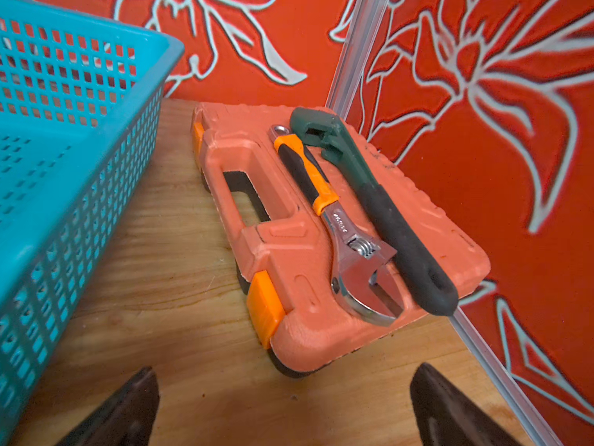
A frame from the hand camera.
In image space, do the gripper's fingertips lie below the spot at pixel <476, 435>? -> no
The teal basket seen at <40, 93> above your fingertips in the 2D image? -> yes
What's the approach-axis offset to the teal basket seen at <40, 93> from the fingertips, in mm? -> around 239 millimeters
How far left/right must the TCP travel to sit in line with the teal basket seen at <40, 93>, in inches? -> left: 10.2 inches
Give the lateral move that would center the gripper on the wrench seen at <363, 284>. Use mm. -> right: 42 millimeters
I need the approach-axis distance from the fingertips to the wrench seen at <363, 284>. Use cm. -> around 5.7 centimeters
